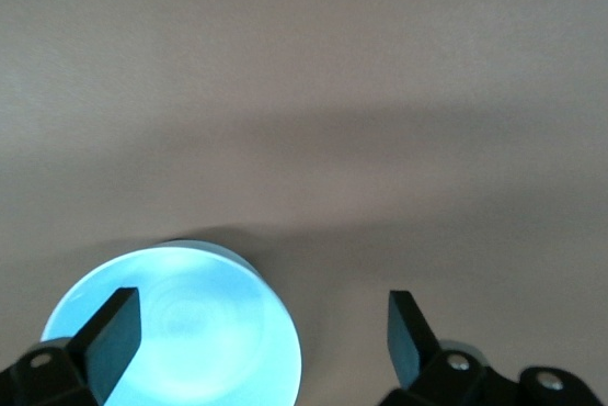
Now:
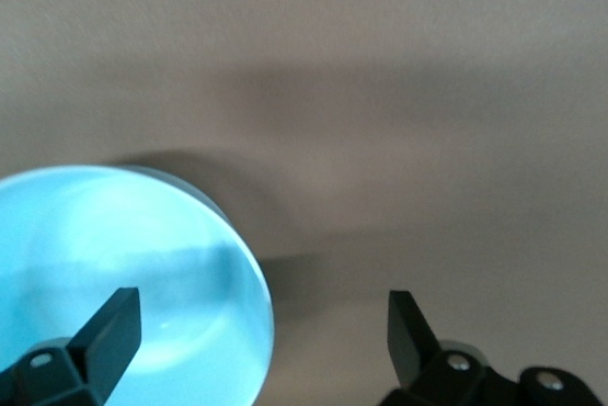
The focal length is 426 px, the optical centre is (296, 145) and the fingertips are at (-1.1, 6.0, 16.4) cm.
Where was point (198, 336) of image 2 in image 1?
[241, 370]
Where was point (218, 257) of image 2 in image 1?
[255, 308]
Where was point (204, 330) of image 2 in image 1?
[246, 365]
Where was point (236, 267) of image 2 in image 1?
[269, 314]
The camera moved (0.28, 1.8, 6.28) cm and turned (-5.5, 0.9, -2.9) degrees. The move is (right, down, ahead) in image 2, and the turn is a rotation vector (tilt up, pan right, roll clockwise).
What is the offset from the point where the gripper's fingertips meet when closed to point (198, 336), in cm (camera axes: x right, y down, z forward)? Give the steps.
Same point in image 1: (241, 370)
Lens distortion: small
Corrected for the turn = (241, 370) rotated by (5.5, -0.9, 2.9) degrees = (227, 317)
Shift in x = 227 − 198 = 29 px
Pixels from centre = 227 − 296 = -69 px
Depth = (focal length × move right − pixels from centre × move ahead) ÷ shift = (426 × 0.28 − (-69) × 6.28) ÷ 29 = (119.28 − (-433.32)) ÷ 29 = 552.6 ÷ 29 = 19.1 cm
Right of the camera = (x − centre x) × depth ÷ focal length = (198 − 296) × 19.1 ÷ 426 = -4.4 cm
Down from the camera = (y − centre y) × depth ÷ focal length = (336 − 145) × 19.1 ÷ 426 = 8.6 cm
From the fingertips = (right, down, depth) − fingertips = (-4.4, 8.6, 19.1) − (-1.1, 6.0, 16.4) = (-3.3, 2.6, 2.7) cm
Is that point where the fingertips would close? no
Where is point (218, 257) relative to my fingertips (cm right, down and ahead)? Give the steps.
Same point in image 1: (255, 308)
Lens distortion: small
Corrected for the turn = (255, 308) rotated by (5.5, -0.9, 2.9) degrees = (243, 261)
Shift in x = 243 − 218 = 25 px
Pixels from centre = 243 − 296 = -53 px
Depth = (focal length × move right − pixels from centre × move ahead) ÷ shift = (426 × 0.28 − (-53) × 6.28) ÷ 25 = (119.28 − (-332.84)) ÷ 25 = 452.12 ÷ 25 = 18.1 cm
Right of the camera = (x − centre x) × depth ÷ focal length = (218 − 296) × 18.1 ÷ 426 = -3.3 cm
Down from the camera = (y − centre y) × depth ÷ focal length = (257 − 145) × 18.1 ÷ 426 = 4.8 cm
From the fingertips = (right, down, depth) − fingertips = (-3.3, 4.8, 18.1) − (-1.1, 6.0, 16.4) = (-2.2, -1.2, 1.7) cm
Is that point where the fingertips would close? no
